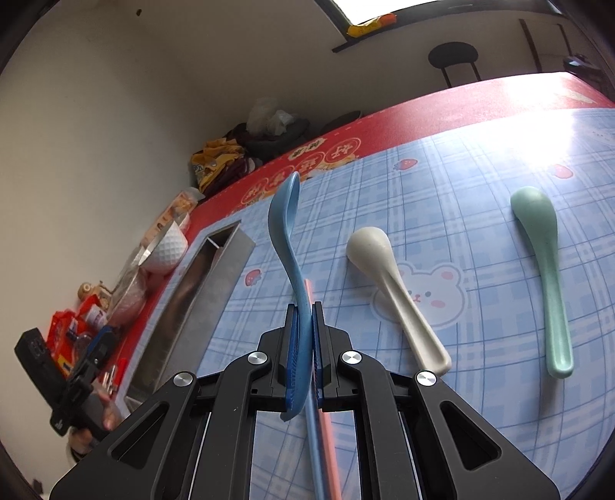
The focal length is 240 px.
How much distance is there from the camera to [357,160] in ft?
1.03

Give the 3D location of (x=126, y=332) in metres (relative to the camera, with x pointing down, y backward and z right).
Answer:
(0.202, -0.476, -0.469)

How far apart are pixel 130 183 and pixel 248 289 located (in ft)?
2.85

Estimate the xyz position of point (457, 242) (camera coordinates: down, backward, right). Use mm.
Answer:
(-9, -145, 111)

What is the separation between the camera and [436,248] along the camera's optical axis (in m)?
0.15

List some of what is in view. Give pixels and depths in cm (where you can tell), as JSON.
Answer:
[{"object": "cream spoon", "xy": [396, 292], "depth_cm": 14.4}, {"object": "blue plaid mat", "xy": [461, 185], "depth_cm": 17.2}, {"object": "blue spoon", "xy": [286, 227], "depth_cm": 12.4}, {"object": "mint green spoon", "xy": [546, 269]}]

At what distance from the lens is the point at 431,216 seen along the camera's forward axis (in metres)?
0.17

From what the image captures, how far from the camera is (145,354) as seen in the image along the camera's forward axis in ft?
0.78

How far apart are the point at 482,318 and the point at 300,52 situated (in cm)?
124.0

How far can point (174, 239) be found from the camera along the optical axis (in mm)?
486

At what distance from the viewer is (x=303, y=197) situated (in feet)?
1.08

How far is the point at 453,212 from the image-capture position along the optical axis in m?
0.16

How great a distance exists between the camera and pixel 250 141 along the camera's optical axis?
965mm

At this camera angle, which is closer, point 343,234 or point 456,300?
point 456,300

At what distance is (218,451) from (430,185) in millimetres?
239

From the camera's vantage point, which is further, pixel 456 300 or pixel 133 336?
pixel 133 336

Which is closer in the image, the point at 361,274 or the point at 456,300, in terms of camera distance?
the point at 456,300

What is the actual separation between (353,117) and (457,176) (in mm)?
932
